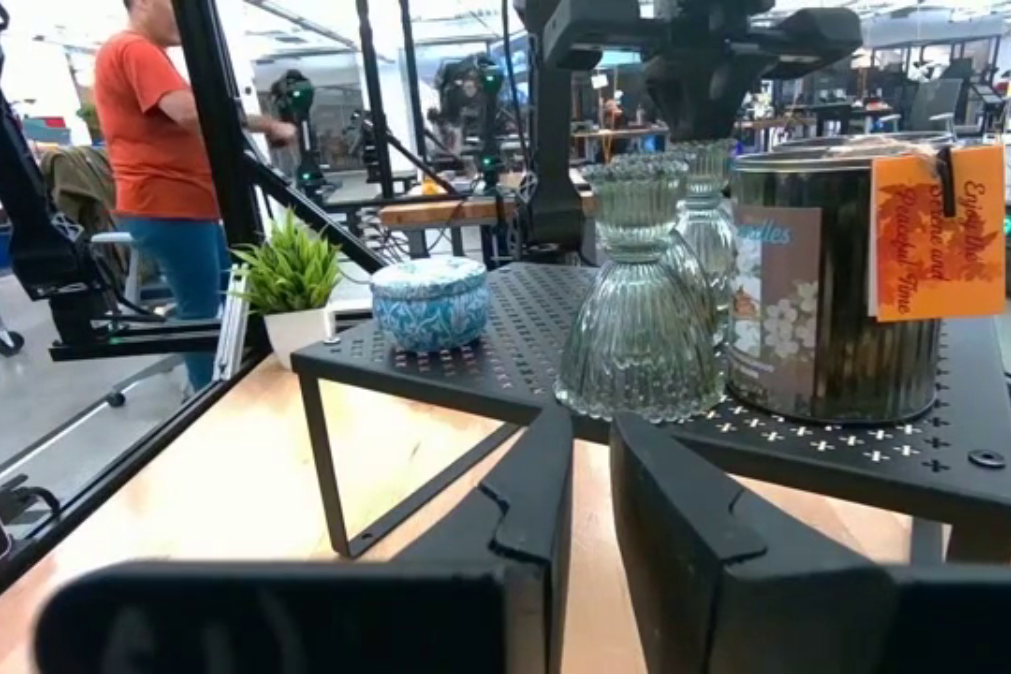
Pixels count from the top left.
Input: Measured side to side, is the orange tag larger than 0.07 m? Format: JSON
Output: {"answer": false}
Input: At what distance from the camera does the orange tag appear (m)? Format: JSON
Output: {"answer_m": 0.183}
